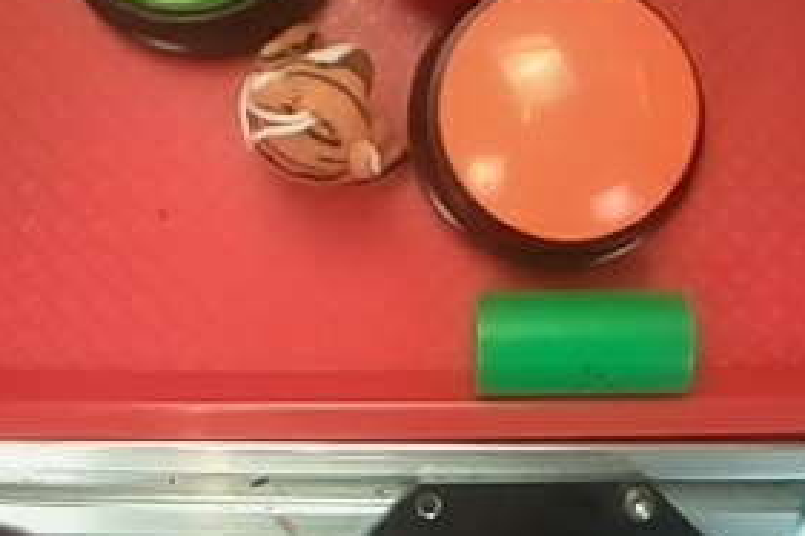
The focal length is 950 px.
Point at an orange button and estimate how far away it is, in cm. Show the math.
Position in the image: (560, 107)
Opposite edges: (436, 108), (700, 108)
Span in pixels = 700 - 436 = 264 px
True span ≈ 7.2 cm
Distance from the camera = focal length · true span / span in pixels = 950 · 7.2 / 264 = 25.9 cm
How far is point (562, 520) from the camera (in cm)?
27.2
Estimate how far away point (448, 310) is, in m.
0.29
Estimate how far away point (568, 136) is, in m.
0.26
